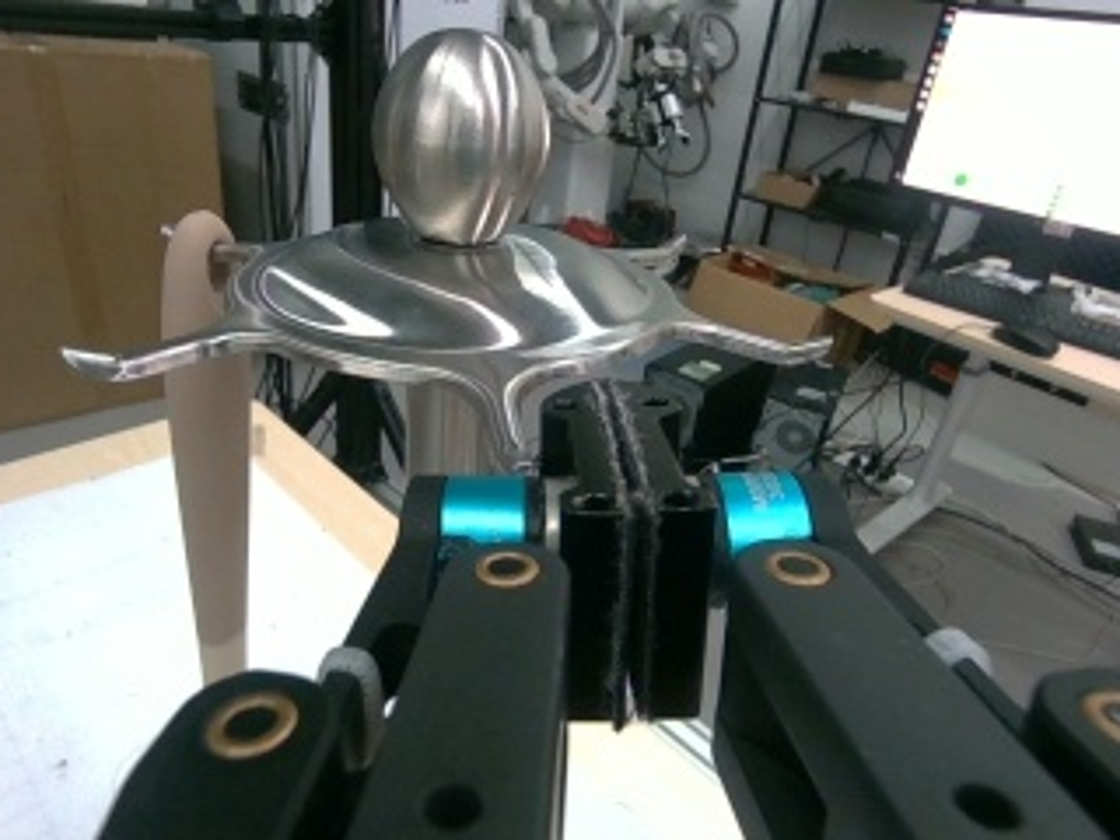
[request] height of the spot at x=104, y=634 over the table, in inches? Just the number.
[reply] 0.0
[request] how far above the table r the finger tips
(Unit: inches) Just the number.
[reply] 14.9
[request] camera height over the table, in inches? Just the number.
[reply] 17.3
